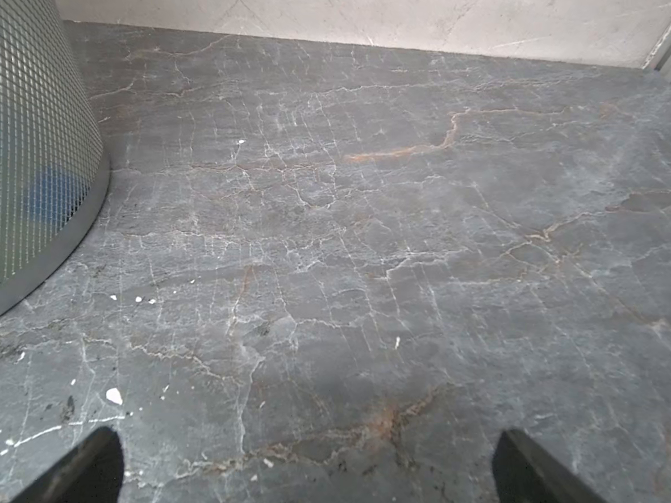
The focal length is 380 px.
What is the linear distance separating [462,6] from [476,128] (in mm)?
155

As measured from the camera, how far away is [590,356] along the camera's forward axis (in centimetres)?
20.3

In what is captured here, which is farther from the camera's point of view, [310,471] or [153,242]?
[153,242]

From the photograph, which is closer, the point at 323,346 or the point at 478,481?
the point at 478,481

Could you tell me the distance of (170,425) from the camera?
166mm

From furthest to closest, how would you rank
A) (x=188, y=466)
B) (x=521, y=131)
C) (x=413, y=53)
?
(x=413, y=53)
(x=521, y=131)
(x=188, y=466)

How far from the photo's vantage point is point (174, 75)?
0.323 metres

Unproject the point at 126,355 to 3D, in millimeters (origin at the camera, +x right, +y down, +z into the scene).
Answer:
(-101, 46, 181)

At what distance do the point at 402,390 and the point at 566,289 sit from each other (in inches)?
4.48

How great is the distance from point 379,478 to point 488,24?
0.404 metres

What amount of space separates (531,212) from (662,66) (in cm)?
29.2

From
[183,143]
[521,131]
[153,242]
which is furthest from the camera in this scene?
[521,131]

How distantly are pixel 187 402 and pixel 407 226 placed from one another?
0.153m

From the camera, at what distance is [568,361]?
0.200 m

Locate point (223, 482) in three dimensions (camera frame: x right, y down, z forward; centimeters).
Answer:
(-4.6, 8.6, 15.7)

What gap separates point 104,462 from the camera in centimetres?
8.5

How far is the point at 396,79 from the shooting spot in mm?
342

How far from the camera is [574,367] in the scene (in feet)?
0.652

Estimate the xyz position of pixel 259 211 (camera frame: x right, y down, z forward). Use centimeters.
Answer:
(-4.9, -2.4, 24.0)

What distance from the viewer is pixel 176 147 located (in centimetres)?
27.0

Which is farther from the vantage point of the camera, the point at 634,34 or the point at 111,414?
the point at 634,34

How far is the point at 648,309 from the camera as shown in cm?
22.2

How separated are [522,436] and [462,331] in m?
0.116
